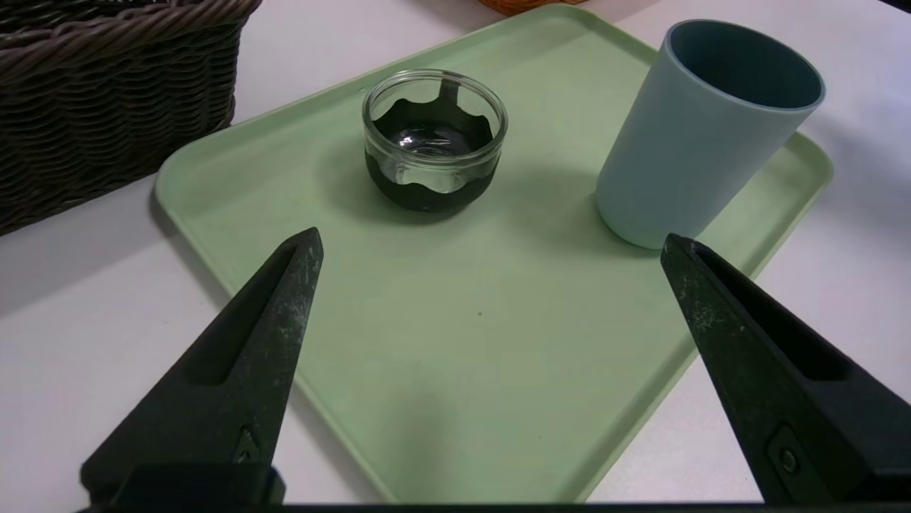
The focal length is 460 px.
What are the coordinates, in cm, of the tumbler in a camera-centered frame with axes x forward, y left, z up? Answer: [20.0, -10.7, 5.4]
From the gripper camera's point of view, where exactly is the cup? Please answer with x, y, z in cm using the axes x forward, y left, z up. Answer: [27.7, 1.3, 7.0]
